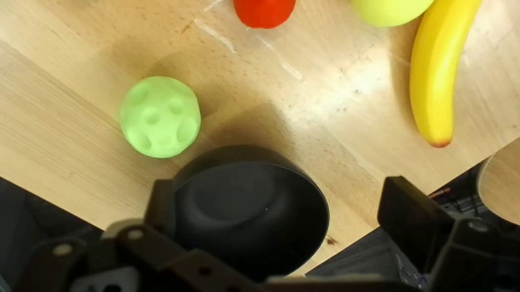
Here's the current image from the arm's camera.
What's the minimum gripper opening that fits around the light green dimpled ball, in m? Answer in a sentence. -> In reality, the light green dimpled ball is 0.063 metres wide.
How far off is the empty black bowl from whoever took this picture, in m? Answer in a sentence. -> The empty black bowl is at a depth of 0.403 metres.
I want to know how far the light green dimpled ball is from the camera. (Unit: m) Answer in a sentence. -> The camera is separated from the light green dimpled ball by 0.277 metres.
